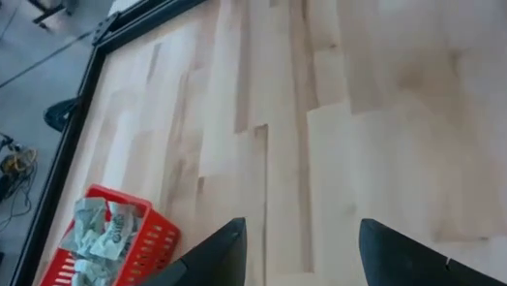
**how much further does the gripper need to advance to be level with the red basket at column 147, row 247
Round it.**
Around 15 centimeters.

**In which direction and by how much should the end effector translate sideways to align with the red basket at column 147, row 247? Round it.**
Left 13 centimeters.

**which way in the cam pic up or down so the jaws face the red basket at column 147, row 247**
Down.

